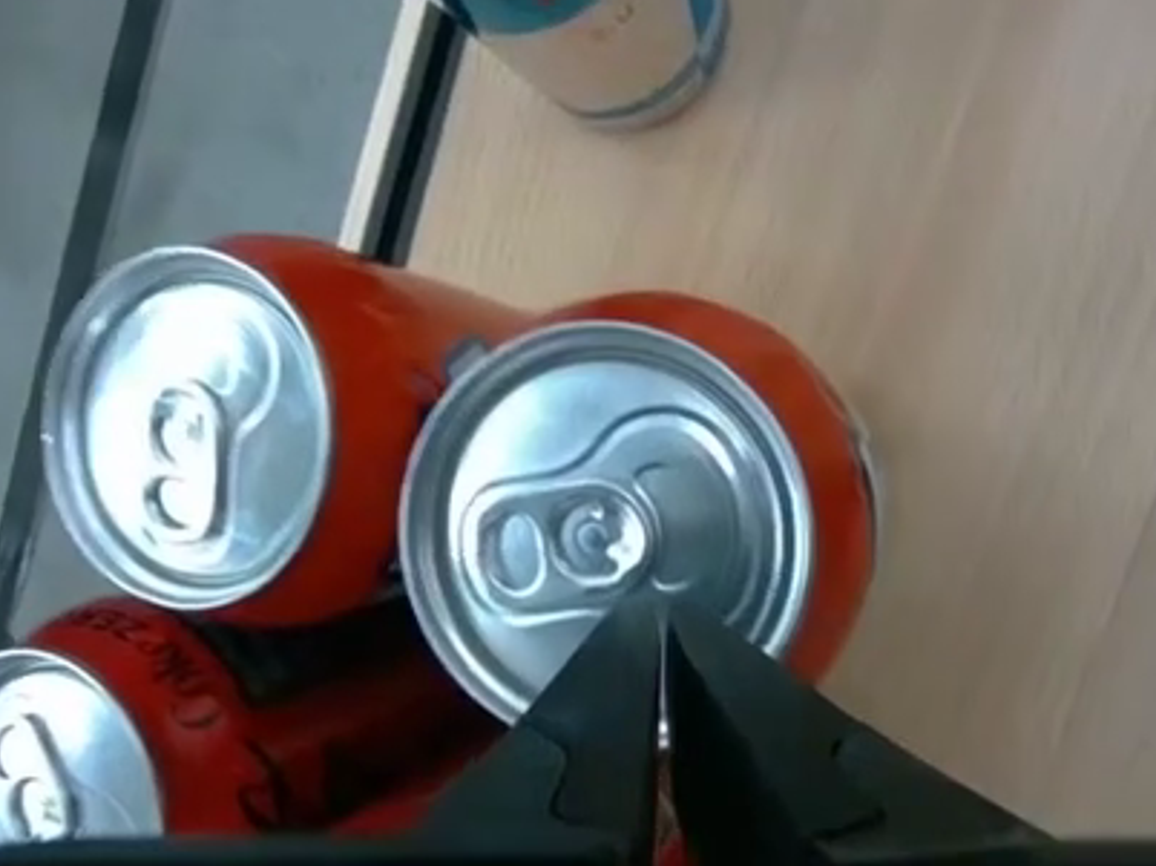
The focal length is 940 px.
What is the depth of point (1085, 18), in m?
0.201
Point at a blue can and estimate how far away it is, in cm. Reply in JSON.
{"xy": [602, 24], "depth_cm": 18.1}
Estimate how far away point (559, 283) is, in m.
0.245
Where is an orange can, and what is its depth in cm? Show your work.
Pixel: (257, 358)
Opposite edges: (198, 607), (321, 245)
Apparent span = sqrt((321 - 198)^2 + (607 - 245)^2) = 382 px
Physical span ≈ 5.8 cm
Distance = focal length * physical span / apparent span = 940 * 5.8 / 382 = 14.3 cm
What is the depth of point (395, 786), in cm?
18.0
